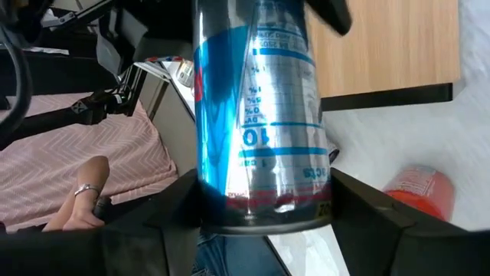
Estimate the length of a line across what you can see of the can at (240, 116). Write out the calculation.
Physical span ≈ 4.4 cm
Edge pixels: (196, 118), (317, 114)
Span in the image = √((317 - 196)² + (118 - 114)²) = 121 px
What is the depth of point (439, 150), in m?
0.295
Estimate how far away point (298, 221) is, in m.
0.077
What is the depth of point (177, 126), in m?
2.615
